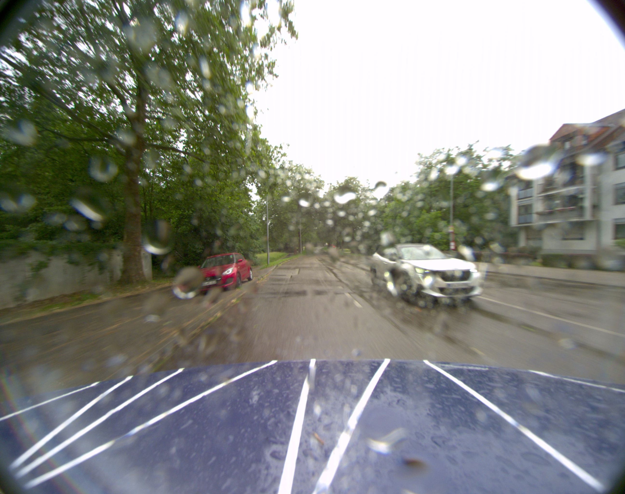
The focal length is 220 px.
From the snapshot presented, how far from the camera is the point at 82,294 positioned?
9.20 m

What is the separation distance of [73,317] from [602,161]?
111ft

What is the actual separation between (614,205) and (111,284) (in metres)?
34.4

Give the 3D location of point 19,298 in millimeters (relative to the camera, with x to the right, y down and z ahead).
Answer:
(-9786, 1626, 7302)

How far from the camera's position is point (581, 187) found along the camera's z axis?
18.3 m

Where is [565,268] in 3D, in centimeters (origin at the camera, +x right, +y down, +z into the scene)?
(1483, 110, 1291)

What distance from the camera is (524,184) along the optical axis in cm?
2365

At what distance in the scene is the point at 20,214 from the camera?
18666 millimetres

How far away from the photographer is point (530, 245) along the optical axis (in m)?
22.0

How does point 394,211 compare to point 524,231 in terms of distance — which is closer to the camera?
point 524,231

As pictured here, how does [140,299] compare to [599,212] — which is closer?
[140,299]

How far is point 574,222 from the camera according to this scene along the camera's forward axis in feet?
65.0

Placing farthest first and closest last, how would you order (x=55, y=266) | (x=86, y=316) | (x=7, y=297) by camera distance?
(x=55, y=266) > (x=7, y=297) > (x=86, y=316)

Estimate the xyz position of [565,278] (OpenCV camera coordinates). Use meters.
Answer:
(10.92, 1.26, 9.51)

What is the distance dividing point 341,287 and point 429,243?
25.9 meters

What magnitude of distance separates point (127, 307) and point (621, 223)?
3150 centimetres

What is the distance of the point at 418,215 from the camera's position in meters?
30.2

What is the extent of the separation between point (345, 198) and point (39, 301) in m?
49.6

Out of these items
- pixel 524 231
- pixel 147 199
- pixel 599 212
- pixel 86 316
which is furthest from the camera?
pixel 524 231

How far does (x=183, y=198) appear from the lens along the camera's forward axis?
677 inches

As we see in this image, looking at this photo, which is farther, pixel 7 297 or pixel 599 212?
pixel 599 212

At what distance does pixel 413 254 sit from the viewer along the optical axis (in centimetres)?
750

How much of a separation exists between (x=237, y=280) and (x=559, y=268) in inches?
717
